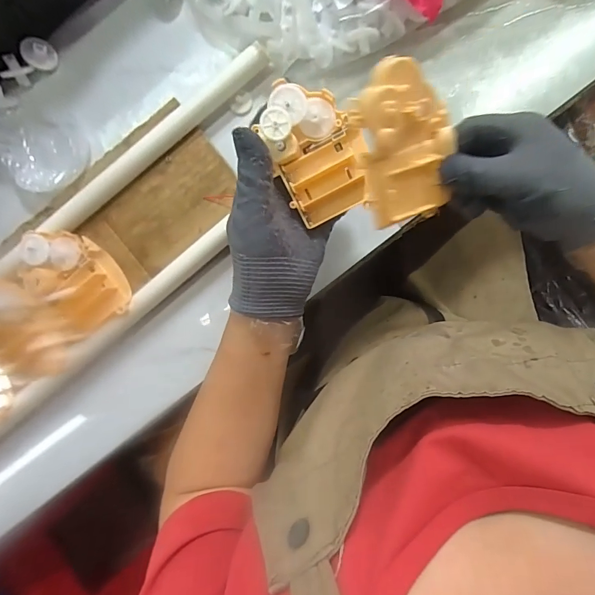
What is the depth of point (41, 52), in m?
0.361
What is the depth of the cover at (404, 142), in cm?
24.8
